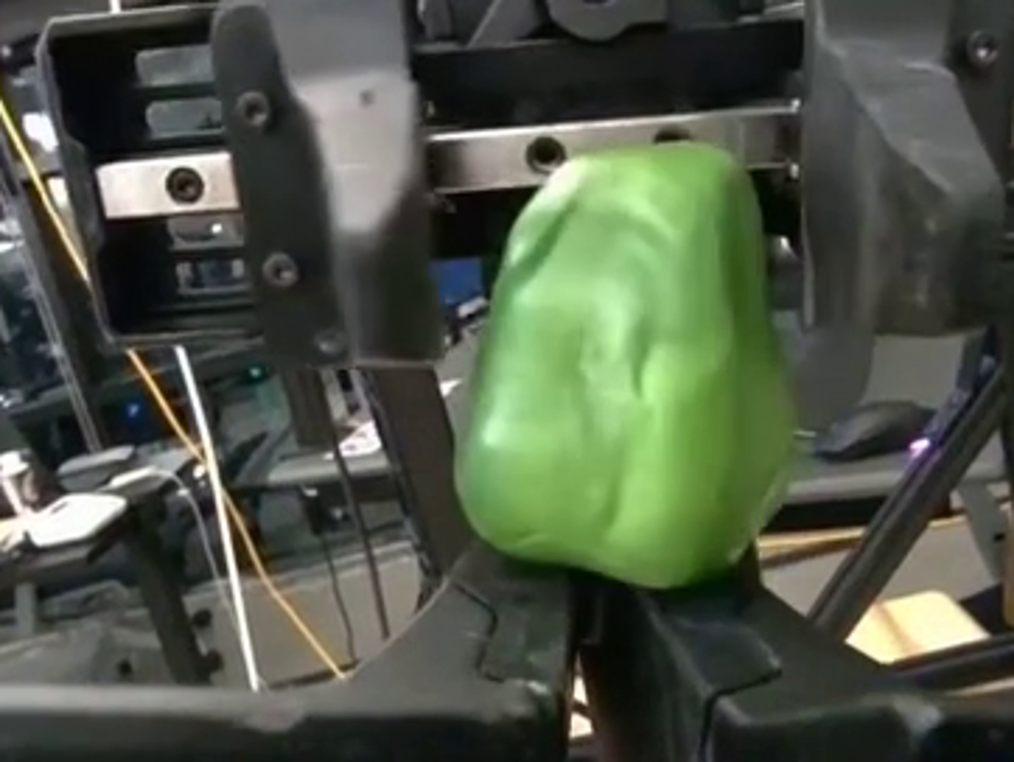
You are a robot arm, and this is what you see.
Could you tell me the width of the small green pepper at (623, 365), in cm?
3.0
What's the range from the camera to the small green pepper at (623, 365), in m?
0.082
